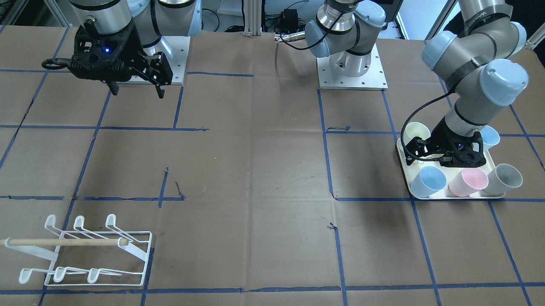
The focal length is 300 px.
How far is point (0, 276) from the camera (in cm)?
72.3
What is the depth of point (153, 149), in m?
0.917
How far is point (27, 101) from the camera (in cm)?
98.8
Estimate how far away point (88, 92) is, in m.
1.022
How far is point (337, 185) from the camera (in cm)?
89.2
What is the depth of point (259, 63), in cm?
113.0
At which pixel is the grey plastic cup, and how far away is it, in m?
(505, 177), 0.879 m
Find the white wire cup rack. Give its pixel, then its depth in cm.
(105, 266), 74.5 cm
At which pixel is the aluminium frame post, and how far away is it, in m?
(252, 8), 1.090 m
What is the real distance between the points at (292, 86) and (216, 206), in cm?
51.9
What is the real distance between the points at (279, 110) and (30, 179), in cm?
77.4
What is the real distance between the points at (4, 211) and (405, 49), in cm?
145.2
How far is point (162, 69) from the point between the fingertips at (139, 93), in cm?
11.0
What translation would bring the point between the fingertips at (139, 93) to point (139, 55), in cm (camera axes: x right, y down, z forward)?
4.6, -4.4, -9.9
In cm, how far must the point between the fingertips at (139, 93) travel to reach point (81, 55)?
17.8
